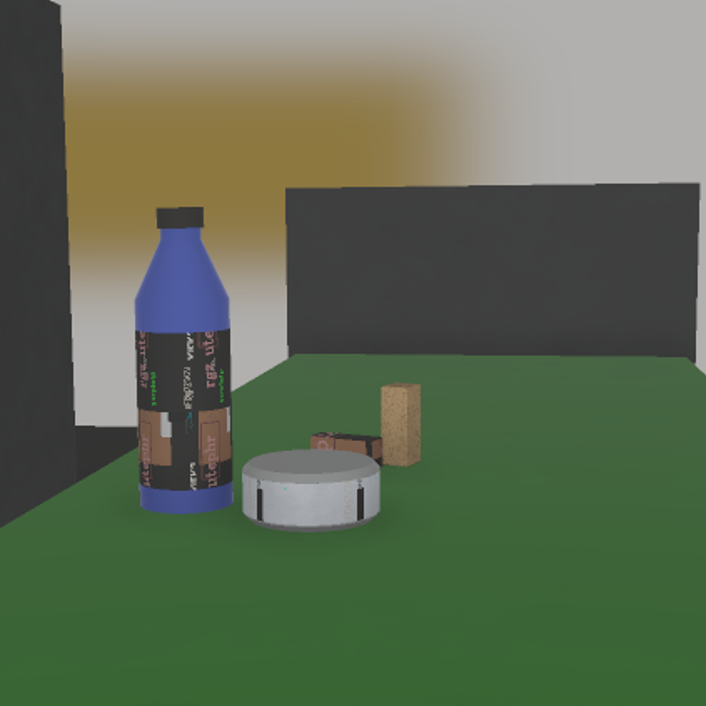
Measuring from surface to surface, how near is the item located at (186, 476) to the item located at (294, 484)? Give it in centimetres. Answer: ~1.9 cm
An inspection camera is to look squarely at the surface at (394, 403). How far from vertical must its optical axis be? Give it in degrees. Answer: ~90°
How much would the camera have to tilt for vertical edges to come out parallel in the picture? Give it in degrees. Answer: ~6°
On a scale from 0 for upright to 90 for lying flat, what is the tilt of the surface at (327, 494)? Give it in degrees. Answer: ~0°
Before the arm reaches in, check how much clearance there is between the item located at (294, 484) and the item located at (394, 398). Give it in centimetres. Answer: ~12.0 cm
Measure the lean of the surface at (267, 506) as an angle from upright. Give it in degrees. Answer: ~0°
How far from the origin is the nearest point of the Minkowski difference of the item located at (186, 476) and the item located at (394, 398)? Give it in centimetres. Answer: ~14.6 cm
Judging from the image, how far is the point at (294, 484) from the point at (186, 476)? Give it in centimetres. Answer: ~8.7 cm
